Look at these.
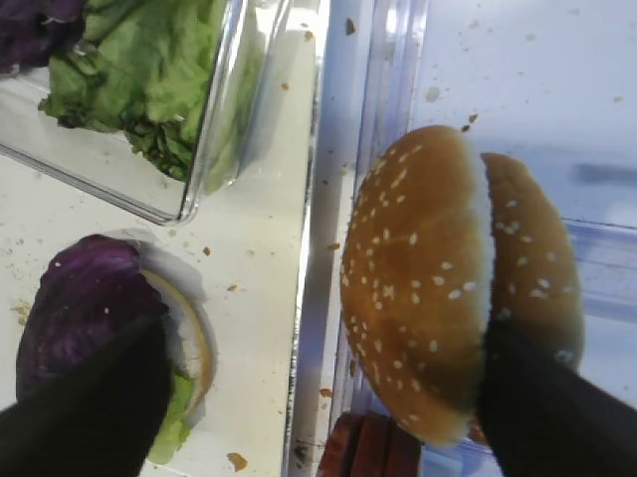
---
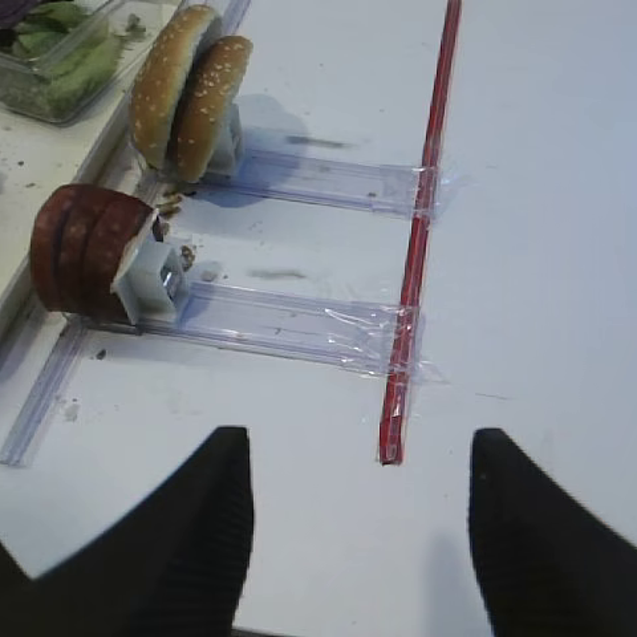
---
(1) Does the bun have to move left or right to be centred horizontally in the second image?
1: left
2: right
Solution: 2
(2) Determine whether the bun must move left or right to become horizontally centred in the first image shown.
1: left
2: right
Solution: 1
